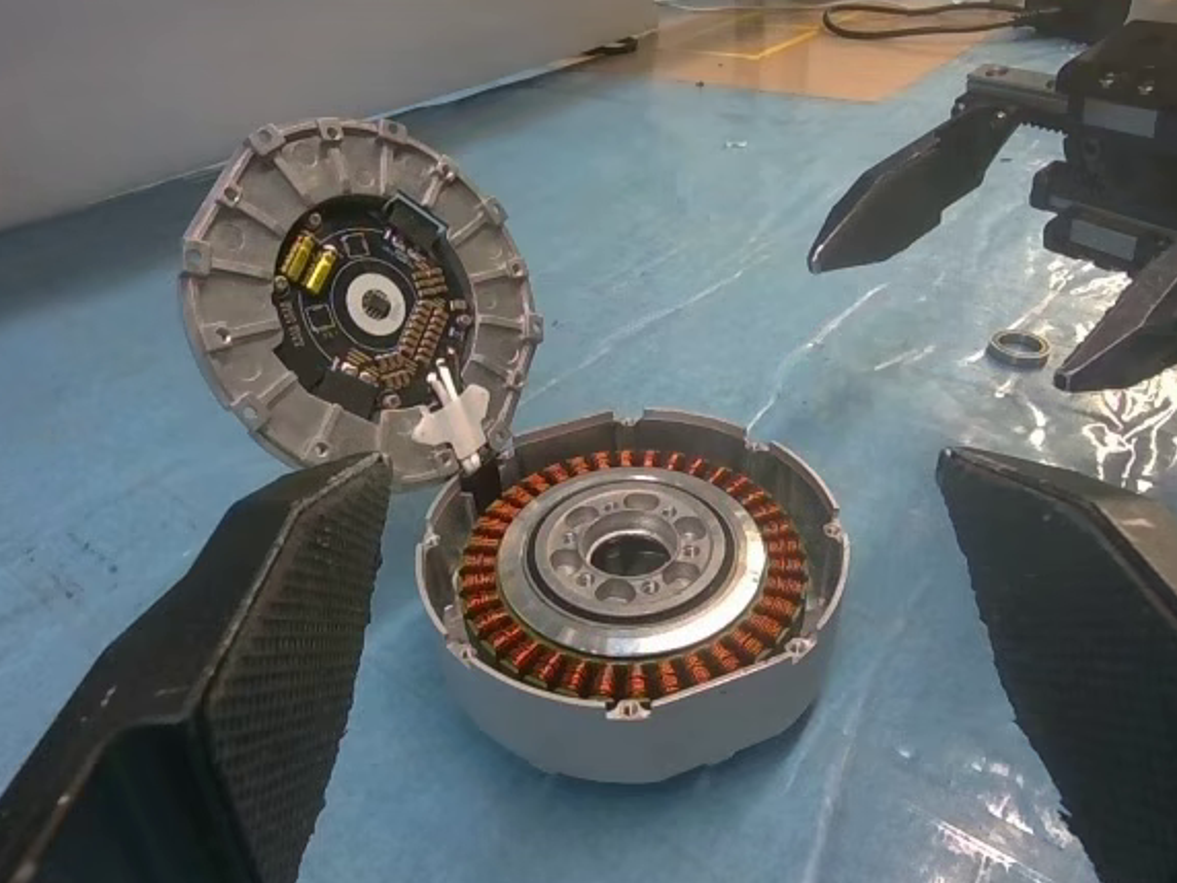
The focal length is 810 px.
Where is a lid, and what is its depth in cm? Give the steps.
Pixel: (352, 266)
Edge pixels: (183, 259), (542, 335)
Size in pixels = sqrt((542 - 183)^2 + (335 - 259)^2) = 367 px
Actual size: about 8.7 cm
Distance from the camera = focal length * actual size / size in pixels = 810 * 8.7 / 367 = 19.2 cm
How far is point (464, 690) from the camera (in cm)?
15.4
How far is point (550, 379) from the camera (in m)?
0.292
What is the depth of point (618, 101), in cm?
65.7
